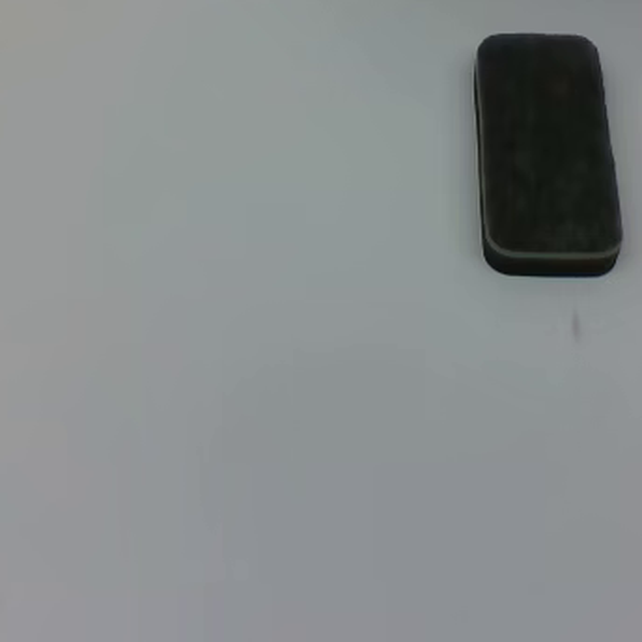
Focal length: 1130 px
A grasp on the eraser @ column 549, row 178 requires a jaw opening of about 51 mm.
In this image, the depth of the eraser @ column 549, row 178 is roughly 431 mm.
